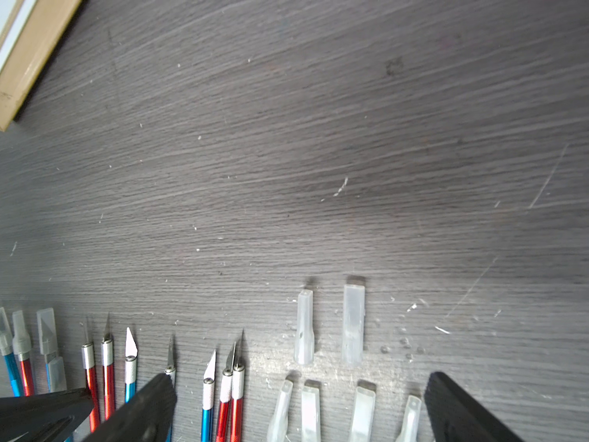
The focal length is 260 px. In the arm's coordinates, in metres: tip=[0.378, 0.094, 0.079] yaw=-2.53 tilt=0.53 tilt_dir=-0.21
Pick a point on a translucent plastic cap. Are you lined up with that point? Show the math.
Translucent plastic cap: pixel (304, 335)
Where the gripper would land: (346, 321)
Gap right in the image ≈ -0.025 m
Gap up in the image ≈ -0.012 m
Image right, in the arm's axes = (cos(yaw), sin(yaw)) = (cos(-2.53), sin(-2.53)) = (-0.819, -0.574)
Image up, in the arm's axes = (-sin(yaw), cos(yaw)) = (0.574, -0.819)
Move = gap right · image right + gap up · image up = -0.025 · (-0.819, -0.574) + (-0.012) · (0.574, -0.819) = (0.014, 0.024) m
Target = tip + move = (0.378, 0.094) + (0.014, 0.024) = (0.392, 0.118) m
Distance to move = √(0.014² + 0.024²) = 0.028 m
Lined up (within 0.02 m)? 0.028 ≥ 0.02, so no
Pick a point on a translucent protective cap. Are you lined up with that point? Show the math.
Translucent protective cap: pixel (277, 426)
Where the gripper would land: (346, 321)
Gap right in the image ≈ -0.044 m
Gap up in the image ≈ -0.075 m
Image right, in the arm's axes = (cos(yaw), sin(yaw)) = (cos(-2.53), sin(-2.53)) = (-0.819, -0.574)
Image up, in the arm's axes = (-sin(yaw), cos(yaw)) = (0.574, -0.819)
Move = gap right · image right + gap up · image up = -0.044 · (-0.819, -0.574) + (-0.075) · (0.574, -0.819) = (-0.007, 0.087) m
Target = tip + move = (0.378, 0.094) + (-0.007, 0.087) = (0.371, 0.181) m
Distance to move = √((-0.007)² + 0.087²) = 0.087 m
Lined up (within 0.02 m)? 0.087 ≥ 0.02, so no
